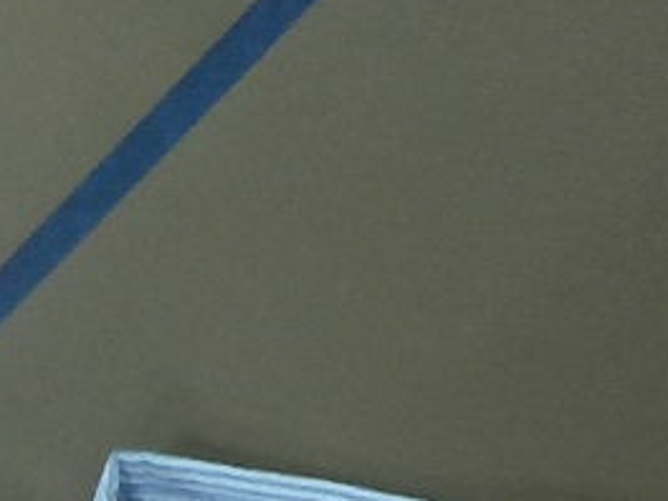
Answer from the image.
The range from the camera to the point at (137,466) is 26.2 centimetres.
Of the point at (583,254) and the point at (145,426), the camera is closer to the point at (583,254).
The camera sees the point at (464,342) at a depth of 23.9 centimetres.
Of the point at (148,350) and the point at (595,231), the lower depth value goes to the point at (595,231).
From the viewpoint of this photo, the point at (436,251) is 24.0 centimetres away.
